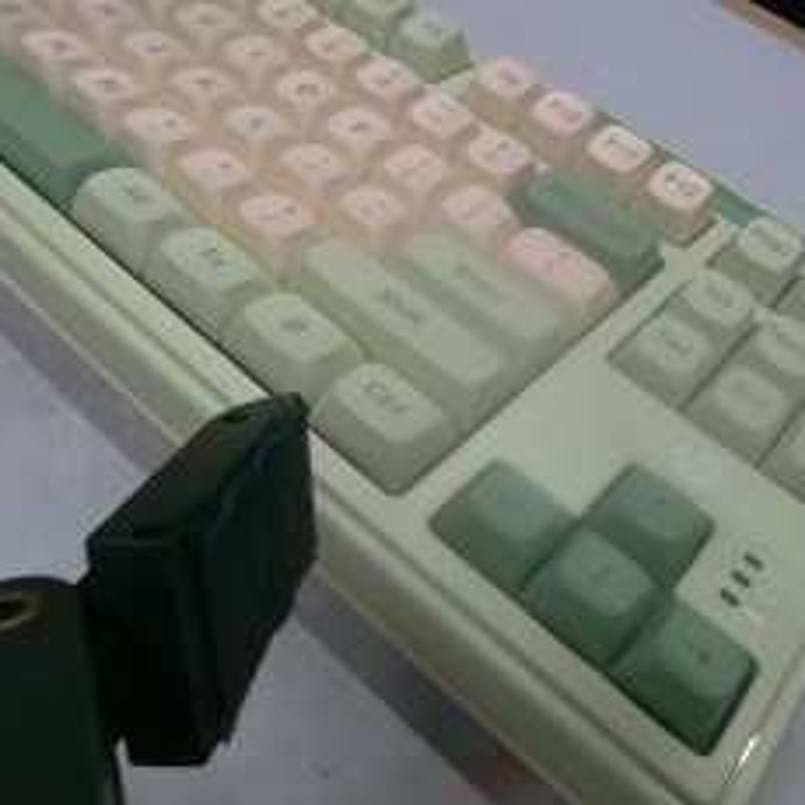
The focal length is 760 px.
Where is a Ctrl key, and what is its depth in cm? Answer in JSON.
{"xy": [379, 421], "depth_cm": 13.3}
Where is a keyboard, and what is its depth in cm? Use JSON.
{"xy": [295, 201], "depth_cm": 16.9}
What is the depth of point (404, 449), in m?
0.132
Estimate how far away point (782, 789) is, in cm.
14.0
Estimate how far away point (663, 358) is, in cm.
16.0
